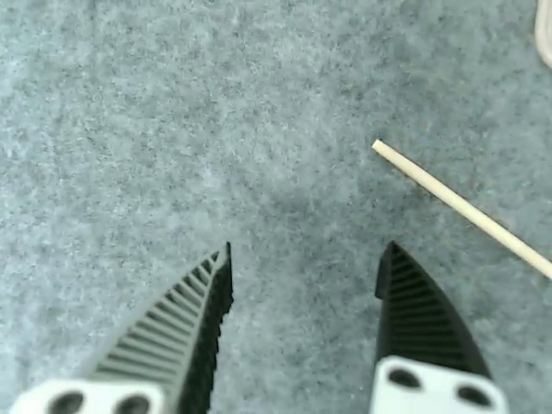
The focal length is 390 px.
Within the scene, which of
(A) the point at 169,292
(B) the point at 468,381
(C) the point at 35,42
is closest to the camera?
(B) the point at 468,381

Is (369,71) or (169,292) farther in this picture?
(369,71)

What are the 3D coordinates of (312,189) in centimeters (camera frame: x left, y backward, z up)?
(-1.7, -15.0, 0.7)

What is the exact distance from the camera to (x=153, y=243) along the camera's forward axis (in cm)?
14.8

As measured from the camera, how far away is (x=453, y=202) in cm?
15.1

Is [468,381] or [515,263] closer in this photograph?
[468,381]

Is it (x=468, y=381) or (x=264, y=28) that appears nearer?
(x=468, y=381)

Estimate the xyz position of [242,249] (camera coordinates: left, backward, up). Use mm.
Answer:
(10, -150, -16)

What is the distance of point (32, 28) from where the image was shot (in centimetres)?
14.4

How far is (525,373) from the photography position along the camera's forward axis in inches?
6.15

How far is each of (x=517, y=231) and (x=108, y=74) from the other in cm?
16.8

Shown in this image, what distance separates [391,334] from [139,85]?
12.1 centimetres

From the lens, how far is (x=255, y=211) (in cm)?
14.9

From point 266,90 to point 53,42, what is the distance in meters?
0.08

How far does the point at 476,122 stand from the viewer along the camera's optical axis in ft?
0.50

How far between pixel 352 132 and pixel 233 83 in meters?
0.05

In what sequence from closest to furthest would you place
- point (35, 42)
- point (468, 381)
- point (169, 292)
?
1. point (468, 381)
2. point (169, 292)
3. point (35, 42)

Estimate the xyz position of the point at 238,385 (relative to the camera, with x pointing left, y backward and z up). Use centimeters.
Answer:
(1.1, -15.1, -6.9)

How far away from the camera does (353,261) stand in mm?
151

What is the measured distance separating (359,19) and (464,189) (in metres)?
0.08

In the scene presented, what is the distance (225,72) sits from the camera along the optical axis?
0.15m

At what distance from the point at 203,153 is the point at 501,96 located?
118 mm

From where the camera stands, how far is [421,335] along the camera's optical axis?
0.289ft
